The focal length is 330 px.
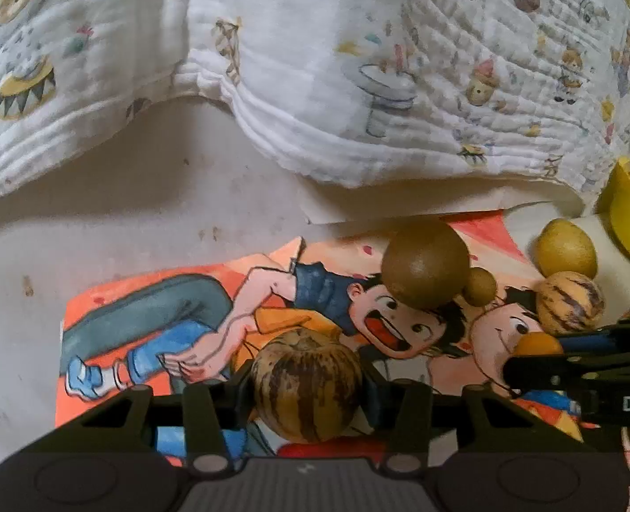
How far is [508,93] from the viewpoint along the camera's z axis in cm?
17.7

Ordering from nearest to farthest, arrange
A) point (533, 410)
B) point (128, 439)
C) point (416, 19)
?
point (128, 439), point (416, 19), point (533, 410)

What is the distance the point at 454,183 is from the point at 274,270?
0.14m

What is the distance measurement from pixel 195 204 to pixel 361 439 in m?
0.16

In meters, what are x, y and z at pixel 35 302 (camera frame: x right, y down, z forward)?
(-0.209, 0.028, 0.178)

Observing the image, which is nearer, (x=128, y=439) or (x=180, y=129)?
(x=128, y=439)

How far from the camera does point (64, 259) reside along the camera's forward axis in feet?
0.57

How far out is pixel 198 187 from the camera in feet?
0.61

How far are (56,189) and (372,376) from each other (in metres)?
0.20

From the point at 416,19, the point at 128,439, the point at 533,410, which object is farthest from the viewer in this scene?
the point at 533,410

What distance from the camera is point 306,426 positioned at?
0.11 meters

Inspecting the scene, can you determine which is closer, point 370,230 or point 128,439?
point 128,439

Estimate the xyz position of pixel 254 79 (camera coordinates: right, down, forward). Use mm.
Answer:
(-21, -65, 107)

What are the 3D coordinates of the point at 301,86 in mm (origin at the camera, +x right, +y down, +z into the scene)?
(-4, -58, 101)

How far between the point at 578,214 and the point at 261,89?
441 mm

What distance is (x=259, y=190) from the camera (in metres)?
0.20

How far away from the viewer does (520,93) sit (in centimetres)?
18.0

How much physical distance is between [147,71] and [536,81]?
0.25m

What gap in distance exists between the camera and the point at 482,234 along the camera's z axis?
27.0 cm

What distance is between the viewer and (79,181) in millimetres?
152

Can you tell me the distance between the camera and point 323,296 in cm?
21.2

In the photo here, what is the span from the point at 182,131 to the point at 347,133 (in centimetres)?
10.1

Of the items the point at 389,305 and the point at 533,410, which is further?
the point at 389,305
